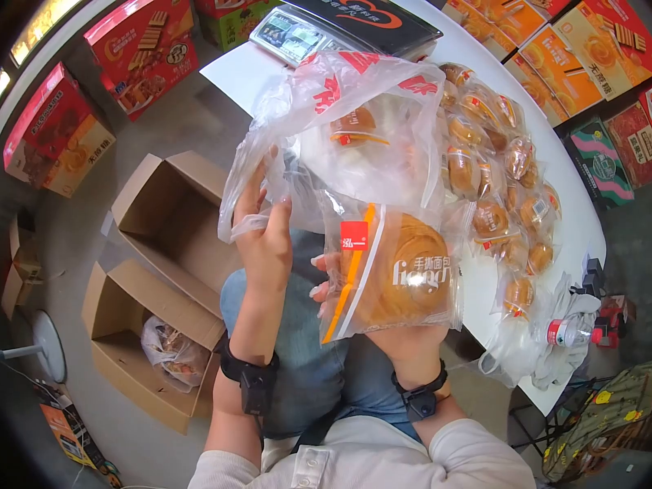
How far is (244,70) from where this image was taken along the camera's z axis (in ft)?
1.44

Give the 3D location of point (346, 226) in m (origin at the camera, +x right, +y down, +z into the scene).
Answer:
(0.012, -0.011, 0.149)

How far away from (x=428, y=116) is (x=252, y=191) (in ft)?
0.66

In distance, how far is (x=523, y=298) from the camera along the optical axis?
392 millimetres

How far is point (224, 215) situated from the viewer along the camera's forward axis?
156mm

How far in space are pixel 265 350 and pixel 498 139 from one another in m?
0.61

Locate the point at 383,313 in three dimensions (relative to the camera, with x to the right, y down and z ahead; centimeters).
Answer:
(3.7, 4.5, 15.6)

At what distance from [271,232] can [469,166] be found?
391 millimetres

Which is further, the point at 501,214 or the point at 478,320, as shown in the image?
the point at 478,320

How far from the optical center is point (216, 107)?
0.85 m

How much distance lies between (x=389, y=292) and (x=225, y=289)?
0.25 meters

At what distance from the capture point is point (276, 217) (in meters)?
0.22

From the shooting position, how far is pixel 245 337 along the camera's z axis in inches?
9.62

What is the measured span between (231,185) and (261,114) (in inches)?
12.66

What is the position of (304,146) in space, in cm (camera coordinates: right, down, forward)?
(-4.0, -17.4, 42.2)

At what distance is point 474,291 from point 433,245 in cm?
36.8

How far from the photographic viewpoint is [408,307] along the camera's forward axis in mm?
155

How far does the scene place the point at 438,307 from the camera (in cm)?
16.4

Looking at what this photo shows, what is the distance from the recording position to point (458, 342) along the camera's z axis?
865mm
